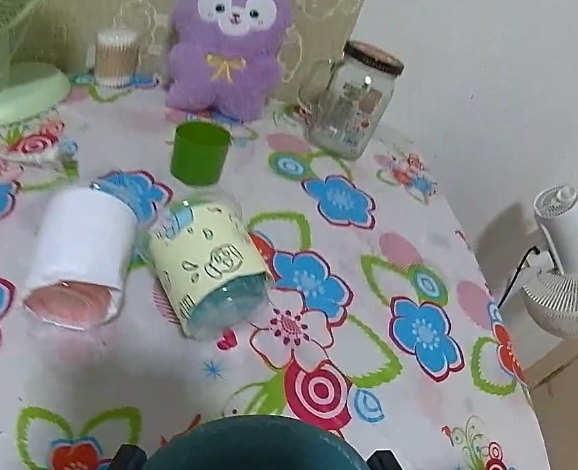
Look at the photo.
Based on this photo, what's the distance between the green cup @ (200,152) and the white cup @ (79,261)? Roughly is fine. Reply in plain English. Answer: ~18 centimetres
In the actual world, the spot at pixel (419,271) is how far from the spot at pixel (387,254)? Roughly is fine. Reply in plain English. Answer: About 4 centimetres, straight-line.
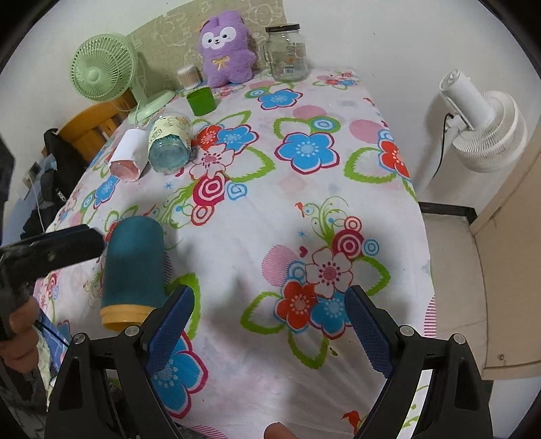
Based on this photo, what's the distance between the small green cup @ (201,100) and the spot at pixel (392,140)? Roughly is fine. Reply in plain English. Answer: ~34 centimetres
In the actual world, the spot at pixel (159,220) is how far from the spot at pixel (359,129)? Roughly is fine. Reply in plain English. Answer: About 30 centimetres, straight-line.
